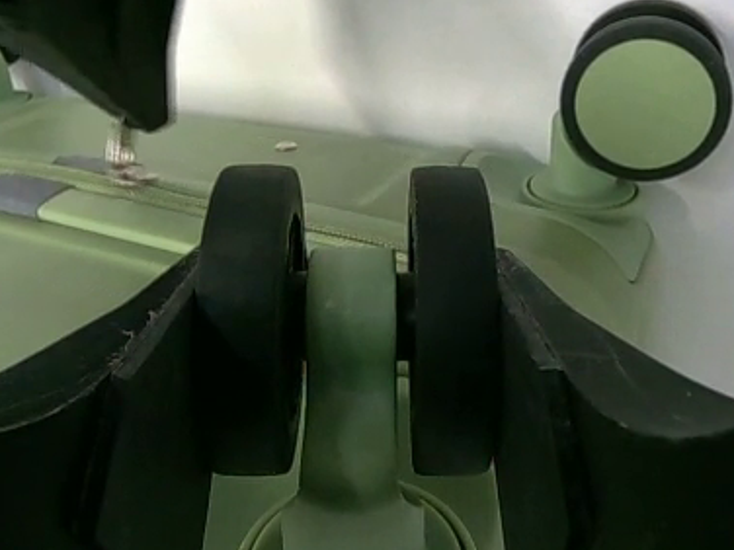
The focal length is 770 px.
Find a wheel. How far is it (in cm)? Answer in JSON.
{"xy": [252, 318], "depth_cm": 11.1}
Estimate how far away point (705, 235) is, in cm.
30.7
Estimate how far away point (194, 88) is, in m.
0.40
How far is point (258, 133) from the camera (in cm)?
36.5
